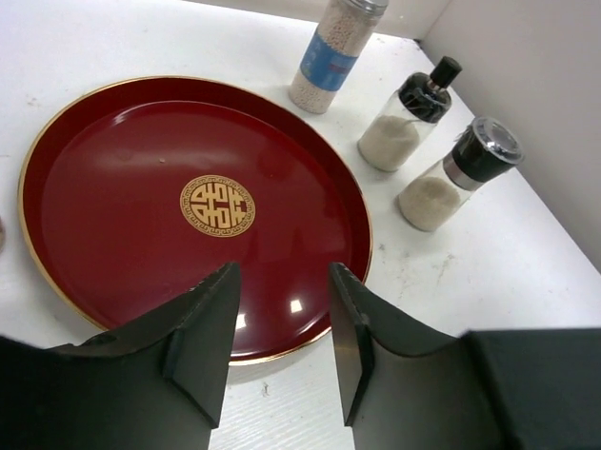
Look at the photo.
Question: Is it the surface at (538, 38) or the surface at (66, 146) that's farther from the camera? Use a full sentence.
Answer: Comparing how far the surface at (538, 38) and the surface at (66, 146) are from the camera, the farther is the surface at (538, 38).

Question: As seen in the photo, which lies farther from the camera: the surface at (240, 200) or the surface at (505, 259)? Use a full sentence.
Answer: Between the surface at (240, 200) and the surface at (505, 259), the one lying at greater depth is the surface at (505, 259).

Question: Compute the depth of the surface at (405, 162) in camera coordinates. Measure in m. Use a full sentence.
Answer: From the viewpoint of this photo, the surface at (405, 162) is 0.513 m away.

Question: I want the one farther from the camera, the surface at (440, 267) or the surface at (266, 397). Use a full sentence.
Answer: Ranking the surface at (440, 267) and the surface at (266, 397) by depth, the farther comes out as the surface at (440, 267).

